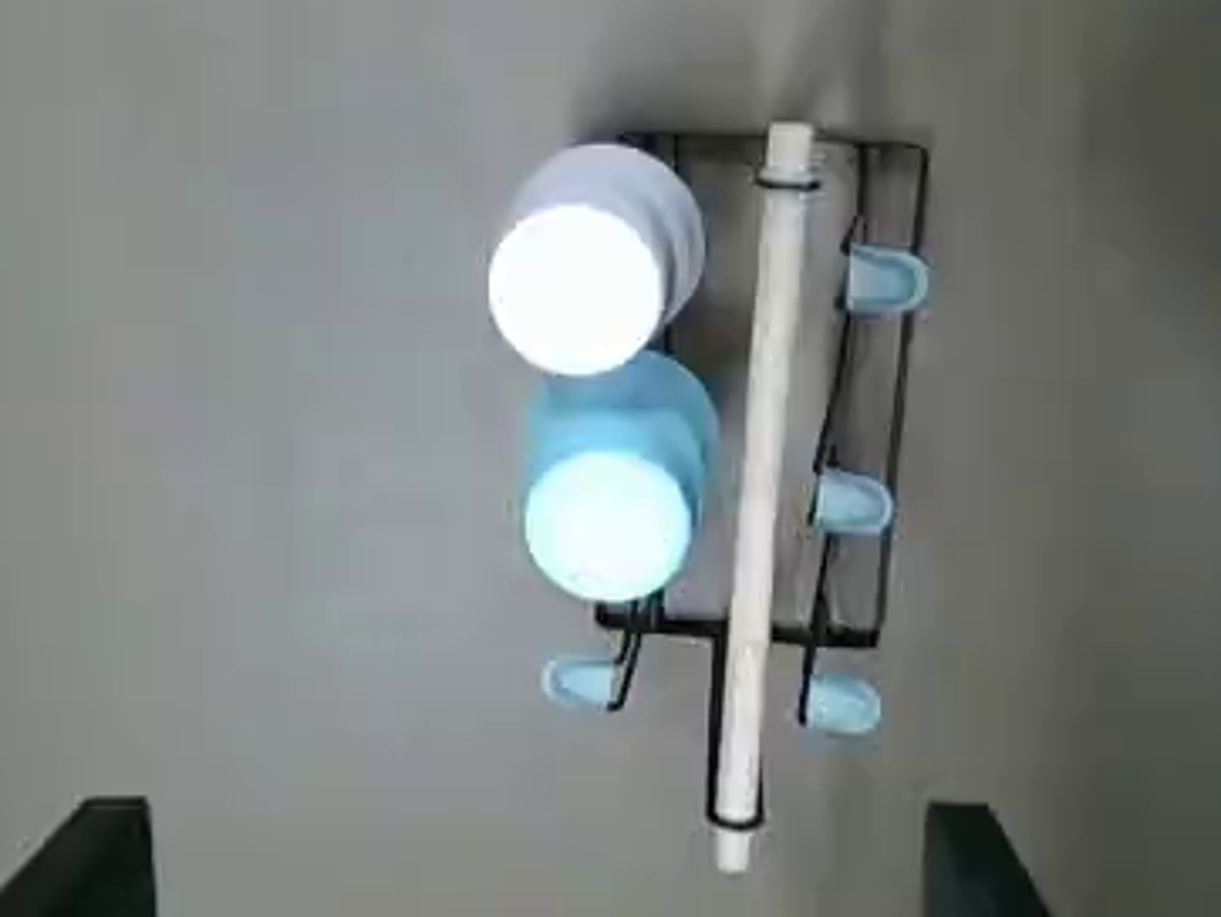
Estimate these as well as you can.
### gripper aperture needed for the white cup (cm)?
Around 6.3 centimetres across.

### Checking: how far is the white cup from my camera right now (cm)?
It's about 41.4 centimetres away.

